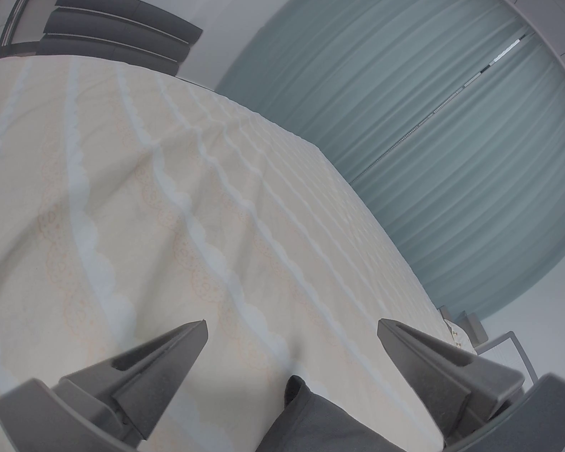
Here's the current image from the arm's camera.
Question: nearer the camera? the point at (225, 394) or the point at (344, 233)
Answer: The point at (225, 394).

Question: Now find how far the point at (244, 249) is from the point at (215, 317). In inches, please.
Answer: 2.7 in.

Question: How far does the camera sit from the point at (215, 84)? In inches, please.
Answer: 71.8 in.

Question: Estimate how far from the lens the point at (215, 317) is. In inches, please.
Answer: 4.3 in.

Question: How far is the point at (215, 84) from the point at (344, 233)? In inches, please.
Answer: 94.7 in.

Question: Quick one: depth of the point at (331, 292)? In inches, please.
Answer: 8.7 in.

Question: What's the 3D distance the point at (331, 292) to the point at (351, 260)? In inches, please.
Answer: 5.2 in.

